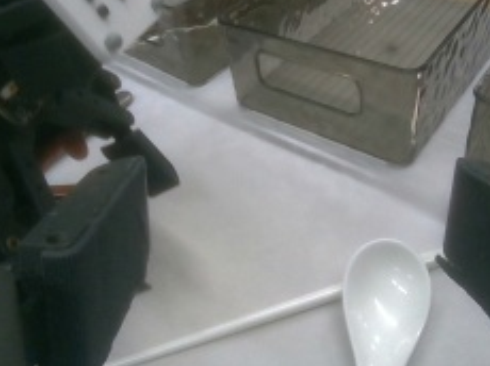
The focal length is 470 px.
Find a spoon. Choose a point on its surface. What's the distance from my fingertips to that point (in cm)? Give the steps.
Where the fingertips would meet: pixel (291, 180), depth ≈ 11.2 cm
Spoon: pixel (386, 281), depth ≈ 23.8 cm
Ahead = object depth - fingertip depth = 23.8 - 11.2 = 12.6 cm
Right of the fingertips ≈ 5.9 cm
Down from the fingertips ≈ 6.0 cm
Total distance = sqrt(ahead^2 + right^2 + down^2) = sqrt(12.6^2 + 5.9^2 + 6.0^2) = 15.2 cm
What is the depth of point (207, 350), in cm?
23.6
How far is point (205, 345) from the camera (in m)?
0.238
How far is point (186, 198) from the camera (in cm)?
31.5
